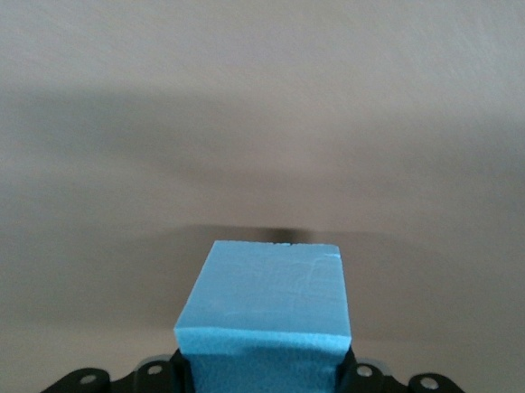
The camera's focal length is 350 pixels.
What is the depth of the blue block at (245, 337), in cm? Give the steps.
Physical size: about 5.7 cm
Edge pixels: (176, 337), (350, 337)
Size in pixels = 350 - 176 = 174 px
Depth = focal length * physical size / size in pixels = 350 * 5.7 / 174 = 11.5 cm
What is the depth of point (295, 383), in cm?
12.3
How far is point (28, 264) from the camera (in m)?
0.205
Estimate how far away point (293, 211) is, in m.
0.190
